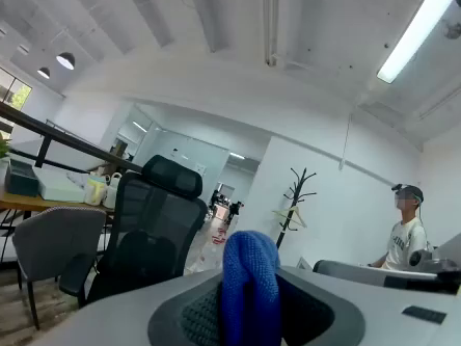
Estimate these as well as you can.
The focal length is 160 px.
**Question:** So how long's the curved black headrest near (x=162, y=173) in millimeters? No need to be exact.
**Answer:** 346 millimeters

**Question:** Find the depth of the curved black headrest near (x=162, y=173). I need it in millimeters. No need to be exact.
**Answer:** 809 millimeters

**Question:** How far does the camera sit from the blue microfibre cloth in millimeters? No need to be exact.
**Answer:** 81 millimeters

